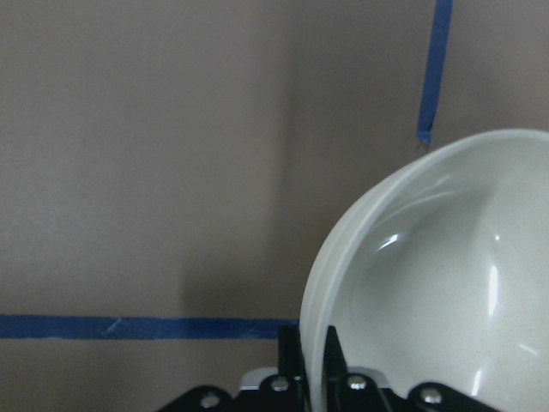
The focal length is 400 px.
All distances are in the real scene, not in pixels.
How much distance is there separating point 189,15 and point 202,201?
0.250 feet

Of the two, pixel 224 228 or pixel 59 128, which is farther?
pixel 224 228

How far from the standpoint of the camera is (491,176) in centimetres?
17.9

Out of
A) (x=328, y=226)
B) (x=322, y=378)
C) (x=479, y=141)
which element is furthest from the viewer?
(x=328, y=226)

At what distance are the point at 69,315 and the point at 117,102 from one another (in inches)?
3.58

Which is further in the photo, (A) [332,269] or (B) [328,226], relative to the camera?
(B) [328,226]

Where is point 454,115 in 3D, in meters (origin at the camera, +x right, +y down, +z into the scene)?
(0.086, -0.045, 0.200)

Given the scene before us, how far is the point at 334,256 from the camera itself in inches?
5.77

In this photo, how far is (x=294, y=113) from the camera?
179 mm

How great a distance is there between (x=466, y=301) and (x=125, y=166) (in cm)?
16.9

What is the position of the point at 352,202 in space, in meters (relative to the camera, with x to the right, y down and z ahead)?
(0.034, -0.001, 0.193)

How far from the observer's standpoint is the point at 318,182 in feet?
0.613

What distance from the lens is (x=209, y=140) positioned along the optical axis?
0.171m

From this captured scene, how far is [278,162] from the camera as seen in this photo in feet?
0.593

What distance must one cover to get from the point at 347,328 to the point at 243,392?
9.1cm

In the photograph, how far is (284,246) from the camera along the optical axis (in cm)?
18.7

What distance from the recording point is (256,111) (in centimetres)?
17.5

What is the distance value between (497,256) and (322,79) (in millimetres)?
119

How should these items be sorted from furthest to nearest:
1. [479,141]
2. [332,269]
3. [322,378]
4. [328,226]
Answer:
1. [328,226]
2. [479,141]
3. [332,269]
4. [322,378]

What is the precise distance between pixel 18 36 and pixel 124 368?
141mm

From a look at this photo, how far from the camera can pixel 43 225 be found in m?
0.160

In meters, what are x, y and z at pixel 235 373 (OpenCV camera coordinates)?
(-0.022, 0.080, 0.191)

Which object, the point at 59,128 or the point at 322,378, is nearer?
the point at 322,378
